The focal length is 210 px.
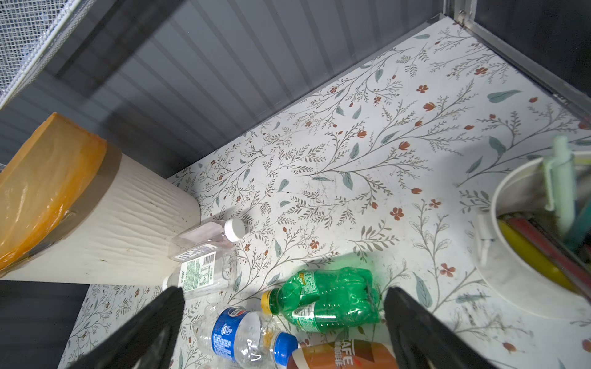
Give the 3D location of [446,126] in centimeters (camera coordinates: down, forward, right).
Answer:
(-7.5, 30.4, 23.6)

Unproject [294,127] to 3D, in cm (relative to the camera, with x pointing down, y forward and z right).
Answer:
(-11.6, 48.0, 1.8)

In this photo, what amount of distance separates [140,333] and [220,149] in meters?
0.574

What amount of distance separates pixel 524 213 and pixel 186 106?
629 millimetres

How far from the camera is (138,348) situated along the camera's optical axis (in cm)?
6.4

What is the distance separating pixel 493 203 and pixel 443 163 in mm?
157

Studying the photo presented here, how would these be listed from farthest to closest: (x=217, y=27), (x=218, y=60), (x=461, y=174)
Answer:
(x=218, y=60) → (x=217, y=27) → (x=461, y=174)

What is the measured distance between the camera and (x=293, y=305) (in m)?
0.273

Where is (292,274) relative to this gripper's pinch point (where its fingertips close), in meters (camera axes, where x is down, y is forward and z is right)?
(0.088, 0.233, 0.008)

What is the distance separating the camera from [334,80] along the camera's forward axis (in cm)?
49.3

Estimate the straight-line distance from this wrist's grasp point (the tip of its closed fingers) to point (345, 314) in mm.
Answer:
171

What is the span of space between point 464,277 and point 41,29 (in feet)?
1.975

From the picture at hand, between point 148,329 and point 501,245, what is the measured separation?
207 mm

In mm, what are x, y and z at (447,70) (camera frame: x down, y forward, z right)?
(-170, 341, 266)

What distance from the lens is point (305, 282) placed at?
0.913 ft

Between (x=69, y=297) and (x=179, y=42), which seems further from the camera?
(x=69, y=297)

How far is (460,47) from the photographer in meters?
0.347

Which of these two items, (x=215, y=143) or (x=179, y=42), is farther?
(x=215, y=143)

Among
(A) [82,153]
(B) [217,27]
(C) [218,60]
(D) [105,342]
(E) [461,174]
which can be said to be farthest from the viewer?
(C) [218,60]

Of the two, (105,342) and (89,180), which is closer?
(105,342)

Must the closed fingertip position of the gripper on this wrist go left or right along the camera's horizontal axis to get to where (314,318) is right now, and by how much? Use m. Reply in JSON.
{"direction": "right", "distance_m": 0.032}

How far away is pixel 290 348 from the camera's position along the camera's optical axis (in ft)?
0.800

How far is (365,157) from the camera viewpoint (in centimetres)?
35.1

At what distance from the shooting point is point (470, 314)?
0.211 metres

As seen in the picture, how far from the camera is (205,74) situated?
473 millimetres

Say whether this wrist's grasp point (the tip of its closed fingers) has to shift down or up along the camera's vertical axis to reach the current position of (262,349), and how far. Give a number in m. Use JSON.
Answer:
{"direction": "down", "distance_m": 0.144}

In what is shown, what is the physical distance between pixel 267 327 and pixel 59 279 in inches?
13.22
